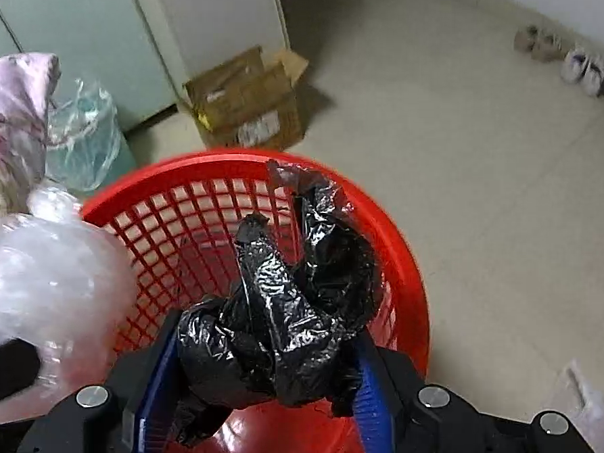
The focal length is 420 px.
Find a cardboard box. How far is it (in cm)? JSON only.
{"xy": [242, 101], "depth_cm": 103.5}
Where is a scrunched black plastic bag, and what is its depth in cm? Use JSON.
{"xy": [276, 339], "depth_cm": 9.0}
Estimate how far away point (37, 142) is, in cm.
38.8
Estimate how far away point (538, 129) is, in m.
1.04
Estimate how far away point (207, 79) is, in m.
1.09
